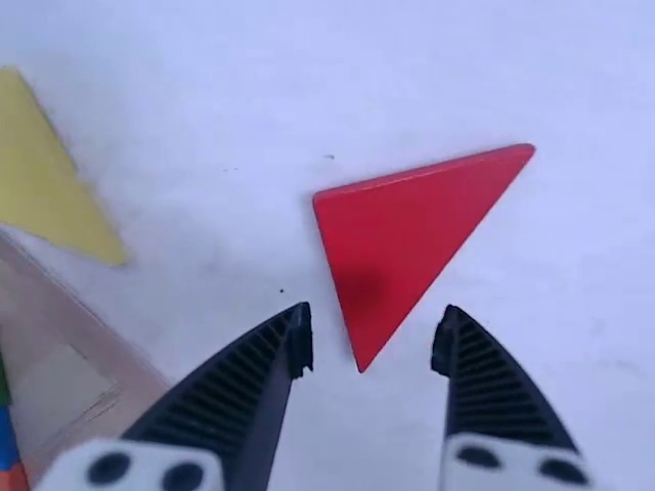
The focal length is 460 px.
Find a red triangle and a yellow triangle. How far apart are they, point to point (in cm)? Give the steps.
Red triangle: at (408, 233), depth ≈ 15.4 cm
Yellow triangle: at (44, 186), depth ≈ 14.8 cm
Gap in the image plane ≈ 11.9 cm
Depth gap = 15.4 - 14.8 = 0.6 cm
Total distance = √(gap in the image plane² + depth gap²) = √(11.9² + 0.6²) = 11.9 cm
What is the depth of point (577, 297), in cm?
16.4
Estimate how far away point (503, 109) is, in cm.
13.9
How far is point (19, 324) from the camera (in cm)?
17.8
